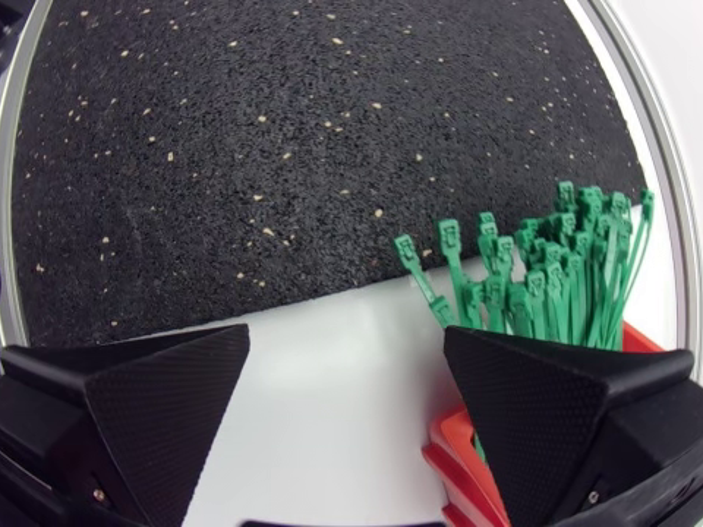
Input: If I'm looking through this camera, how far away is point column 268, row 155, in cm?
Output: 18.3 cm
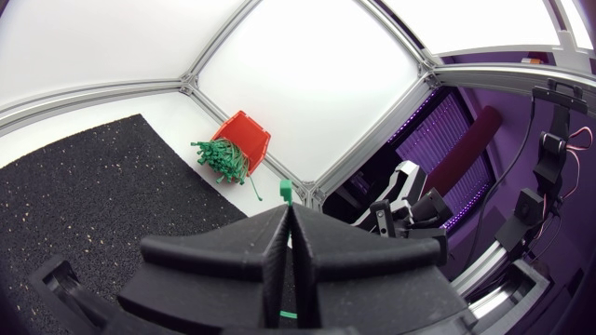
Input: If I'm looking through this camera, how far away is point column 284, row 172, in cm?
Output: 85.9 cm
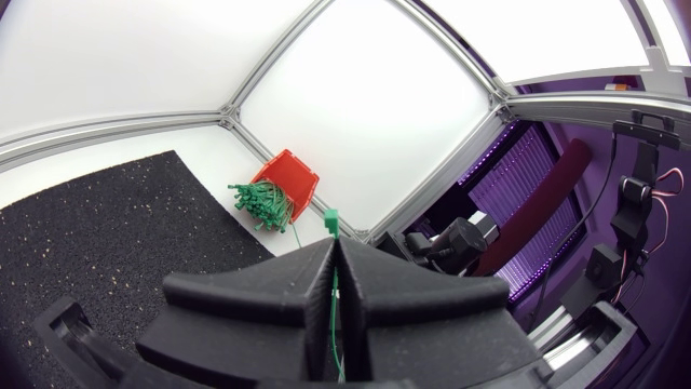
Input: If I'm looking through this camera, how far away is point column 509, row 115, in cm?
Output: 67.3 cm
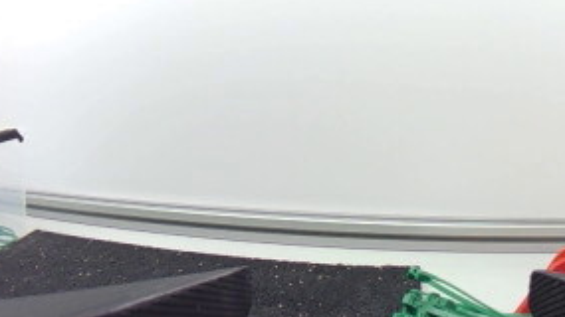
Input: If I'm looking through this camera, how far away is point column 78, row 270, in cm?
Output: 52.8 cm
